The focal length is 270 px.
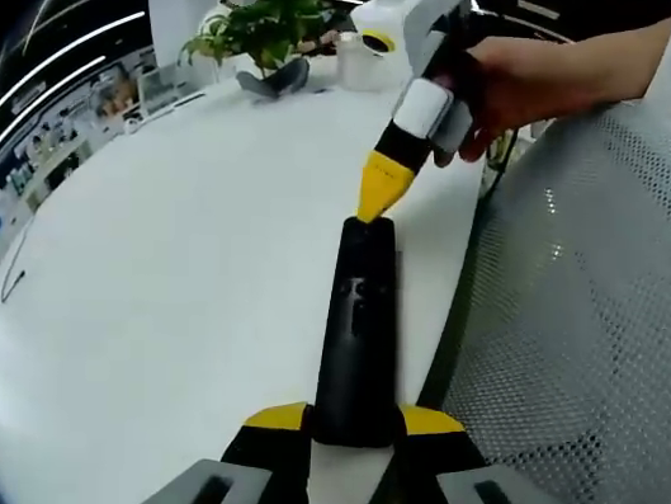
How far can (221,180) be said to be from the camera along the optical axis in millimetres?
286

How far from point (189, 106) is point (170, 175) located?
1.802 feet

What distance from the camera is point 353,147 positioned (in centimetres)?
31.3

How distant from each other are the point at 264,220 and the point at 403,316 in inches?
5.65

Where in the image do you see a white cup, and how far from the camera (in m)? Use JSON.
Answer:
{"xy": [355, 61], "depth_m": 0.477}

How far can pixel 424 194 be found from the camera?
23.7 cm

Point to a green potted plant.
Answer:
(260, 23)

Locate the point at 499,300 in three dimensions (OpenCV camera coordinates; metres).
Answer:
(0.104, 0.030, 0.147)

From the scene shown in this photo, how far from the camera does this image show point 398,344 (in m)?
0.140

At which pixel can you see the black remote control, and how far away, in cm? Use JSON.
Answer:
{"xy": [358, 325], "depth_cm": 12.4}

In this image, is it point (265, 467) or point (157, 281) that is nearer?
point (265, 467)

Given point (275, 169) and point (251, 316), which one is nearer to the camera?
point (251, 316)

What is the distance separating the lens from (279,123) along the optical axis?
1.312ft

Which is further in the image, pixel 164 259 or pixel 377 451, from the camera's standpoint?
pixel 164 259

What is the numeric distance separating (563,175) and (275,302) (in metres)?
0.213

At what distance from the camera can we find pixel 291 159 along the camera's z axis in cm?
30.3

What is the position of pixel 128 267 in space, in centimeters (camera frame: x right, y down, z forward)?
(-20.4, 1.0, 20.6)

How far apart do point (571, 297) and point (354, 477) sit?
140 mm

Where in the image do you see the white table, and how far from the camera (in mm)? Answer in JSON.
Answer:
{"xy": [178, 274], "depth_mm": 193}

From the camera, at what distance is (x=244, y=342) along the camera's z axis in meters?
0.151

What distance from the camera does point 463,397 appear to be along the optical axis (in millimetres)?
120
